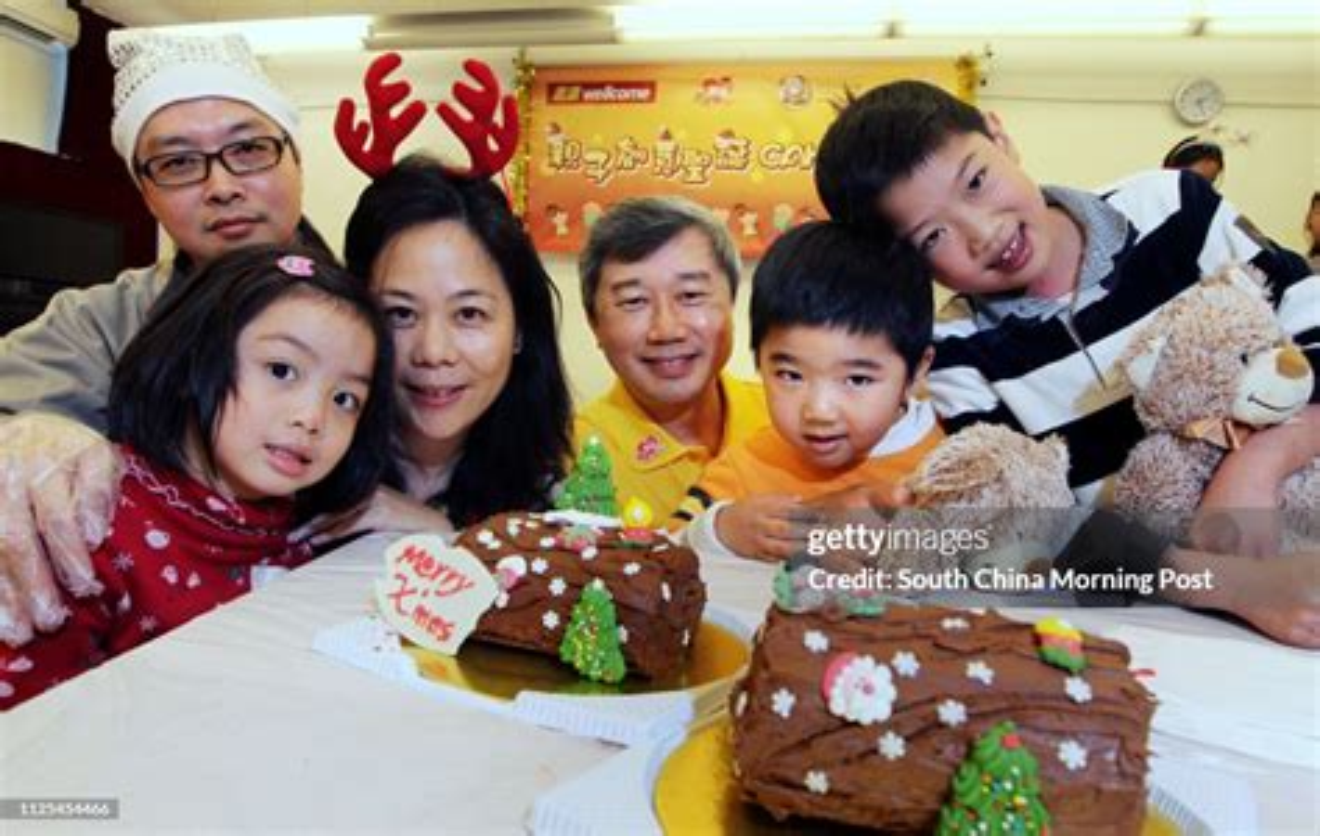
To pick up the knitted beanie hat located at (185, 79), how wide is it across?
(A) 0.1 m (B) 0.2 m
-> B
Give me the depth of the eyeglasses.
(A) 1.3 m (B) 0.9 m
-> A
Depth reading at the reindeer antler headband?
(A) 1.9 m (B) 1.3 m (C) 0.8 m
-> B
